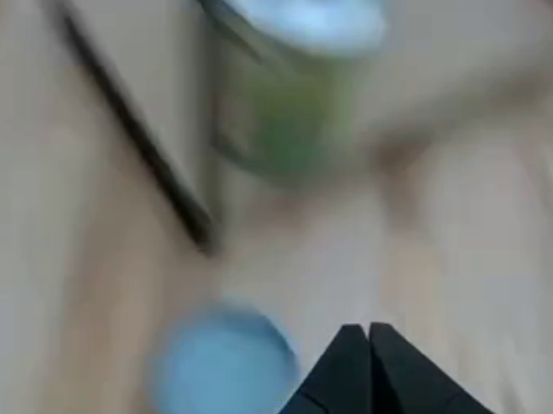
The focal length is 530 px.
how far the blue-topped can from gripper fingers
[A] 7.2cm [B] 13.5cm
[B] 13.5cm
